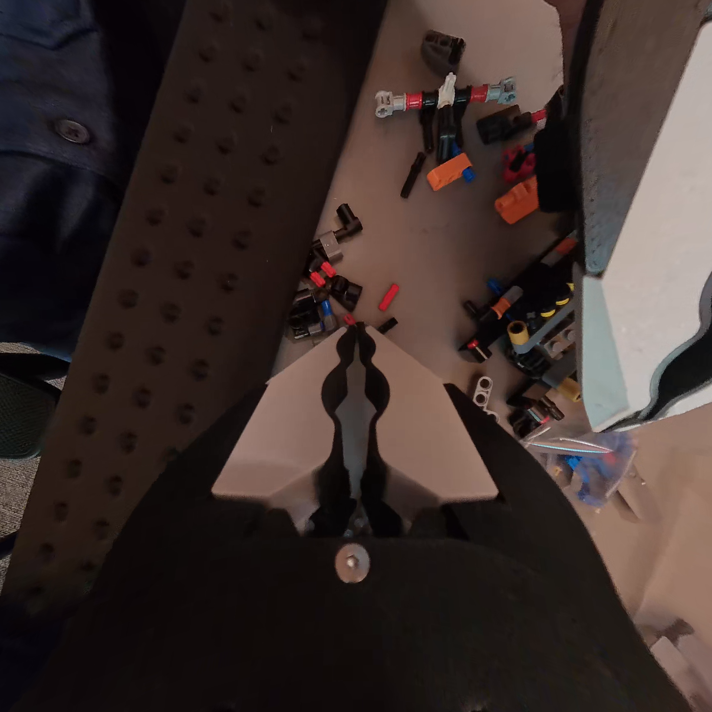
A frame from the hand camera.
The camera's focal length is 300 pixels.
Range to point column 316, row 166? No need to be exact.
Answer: I'd say 0.15m.
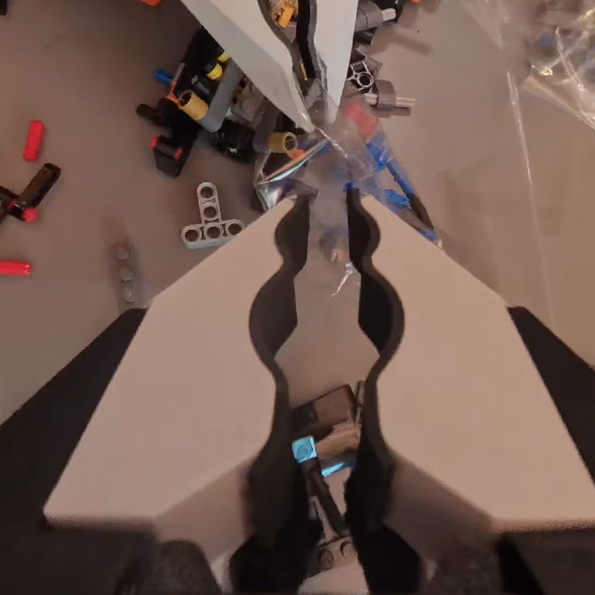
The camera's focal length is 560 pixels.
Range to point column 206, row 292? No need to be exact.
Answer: I'd say 0.10m.
